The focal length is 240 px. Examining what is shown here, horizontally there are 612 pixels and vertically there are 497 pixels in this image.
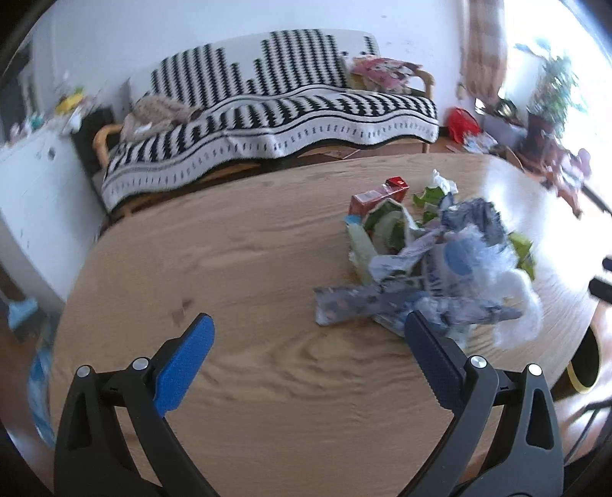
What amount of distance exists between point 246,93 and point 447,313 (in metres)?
1.378

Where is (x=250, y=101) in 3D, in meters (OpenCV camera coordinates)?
(-0.310, -0.805, 1.087)

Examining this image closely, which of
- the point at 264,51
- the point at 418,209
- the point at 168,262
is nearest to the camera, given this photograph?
the point at 168,262

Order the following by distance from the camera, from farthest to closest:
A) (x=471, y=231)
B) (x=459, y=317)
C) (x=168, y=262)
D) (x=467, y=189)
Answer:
1. (x=467, y=189)
2. (x=168, y=262)
3. (x=471, y=231)
4. (x=459, y=317)

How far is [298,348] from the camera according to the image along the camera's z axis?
210 mm

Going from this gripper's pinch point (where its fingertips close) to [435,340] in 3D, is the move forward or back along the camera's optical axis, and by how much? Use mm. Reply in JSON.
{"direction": "back", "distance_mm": 52}

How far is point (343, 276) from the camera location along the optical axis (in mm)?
268

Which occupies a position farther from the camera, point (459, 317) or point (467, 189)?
point (467, 189)

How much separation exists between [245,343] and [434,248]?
216mm

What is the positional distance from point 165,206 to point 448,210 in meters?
0.500

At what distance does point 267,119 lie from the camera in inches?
31.67

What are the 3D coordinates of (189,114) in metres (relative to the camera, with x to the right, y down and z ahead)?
(-0.543, -0.617, 0.859)

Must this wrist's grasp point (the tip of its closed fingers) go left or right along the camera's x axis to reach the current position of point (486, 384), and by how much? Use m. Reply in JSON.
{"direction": "right", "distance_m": 0.057}

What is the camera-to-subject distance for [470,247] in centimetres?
19.3

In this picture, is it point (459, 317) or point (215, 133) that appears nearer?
point (459, 317)

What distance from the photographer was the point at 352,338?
21.3cm

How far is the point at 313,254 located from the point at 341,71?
1.403 m

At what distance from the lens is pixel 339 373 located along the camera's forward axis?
189 mm

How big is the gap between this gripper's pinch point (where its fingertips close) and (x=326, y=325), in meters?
0.106

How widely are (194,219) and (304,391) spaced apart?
0.331 meters

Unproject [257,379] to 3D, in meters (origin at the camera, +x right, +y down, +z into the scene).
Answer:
(-0.046, 0.121, 0.189)

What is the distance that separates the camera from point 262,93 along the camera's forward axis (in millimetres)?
1102

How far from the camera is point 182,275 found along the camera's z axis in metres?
0.288

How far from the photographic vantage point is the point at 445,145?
5.561 feet

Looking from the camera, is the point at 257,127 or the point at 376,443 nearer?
the point at 376,443

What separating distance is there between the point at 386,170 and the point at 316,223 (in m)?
0.220

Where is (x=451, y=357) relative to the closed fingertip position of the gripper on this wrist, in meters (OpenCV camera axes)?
(0.052, 0.005, -0.064)
